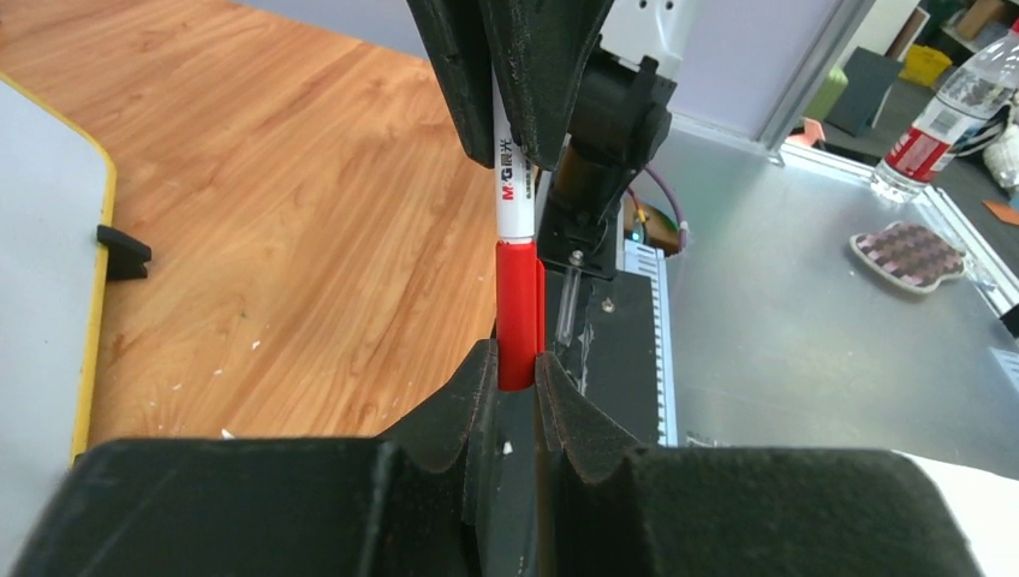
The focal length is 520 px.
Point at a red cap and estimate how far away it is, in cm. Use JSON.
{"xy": [518, 265], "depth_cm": 13.7}
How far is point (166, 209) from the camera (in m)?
0.377
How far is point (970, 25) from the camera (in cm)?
411.3
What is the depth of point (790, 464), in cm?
3.4
